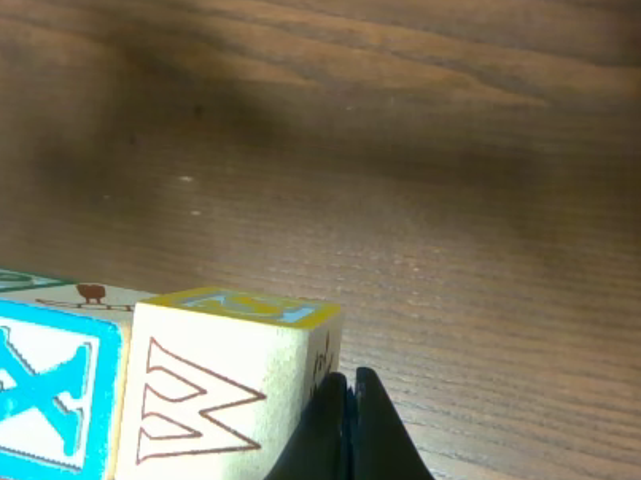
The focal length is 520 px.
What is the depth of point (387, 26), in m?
0.239
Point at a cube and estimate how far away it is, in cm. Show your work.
Position in the image: (236, 348)
Edge pixels: (126, 388), (299, 412)
Apparent size = √((299 - 126)² + (412 - 388)²) = 175 px
Physical size ≈ 2.9 cm
Depth = focal length · physical size / apparent size = 520 · 2.9 / 175 = 8.6 cm
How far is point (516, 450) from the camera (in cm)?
20.3
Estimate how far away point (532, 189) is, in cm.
21.6
